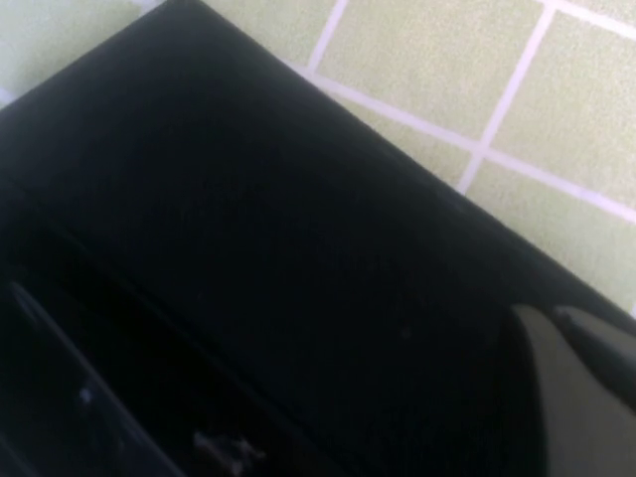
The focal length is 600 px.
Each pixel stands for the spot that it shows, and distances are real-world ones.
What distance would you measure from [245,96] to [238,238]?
38mm

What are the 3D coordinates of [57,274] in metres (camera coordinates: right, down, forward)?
(-0.062, 0.006, 0.145)

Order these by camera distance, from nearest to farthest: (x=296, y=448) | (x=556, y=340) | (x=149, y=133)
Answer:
(x=556, y=340), (x=296, y=448), (x=149, y=133)

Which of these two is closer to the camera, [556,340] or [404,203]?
[556,340]

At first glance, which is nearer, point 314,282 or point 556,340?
point 556,340

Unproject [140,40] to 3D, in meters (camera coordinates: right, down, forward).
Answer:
(-0.046, -0.056, 0.161)

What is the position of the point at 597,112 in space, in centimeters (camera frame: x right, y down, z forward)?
(6.7, -3.3, 14.4)

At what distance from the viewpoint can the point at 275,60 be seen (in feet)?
0.514

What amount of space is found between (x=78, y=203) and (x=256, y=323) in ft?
0.177

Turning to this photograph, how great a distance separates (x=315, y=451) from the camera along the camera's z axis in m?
0.131

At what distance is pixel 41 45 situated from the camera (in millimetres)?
173

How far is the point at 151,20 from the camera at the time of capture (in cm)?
16.2

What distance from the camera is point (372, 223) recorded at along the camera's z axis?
0.145 m

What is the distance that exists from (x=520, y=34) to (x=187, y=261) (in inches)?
3.85

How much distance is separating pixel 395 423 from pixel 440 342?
21 millimetres

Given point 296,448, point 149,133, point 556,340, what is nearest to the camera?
point 556,340

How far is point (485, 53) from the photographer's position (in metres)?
0.150

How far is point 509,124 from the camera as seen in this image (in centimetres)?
14.8

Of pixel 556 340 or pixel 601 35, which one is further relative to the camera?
pixel 601 35

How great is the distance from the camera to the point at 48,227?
148mm

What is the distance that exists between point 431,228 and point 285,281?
3.7cm

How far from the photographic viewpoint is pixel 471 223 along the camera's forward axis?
0.144 metres

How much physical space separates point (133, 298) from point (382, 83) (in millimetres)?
81
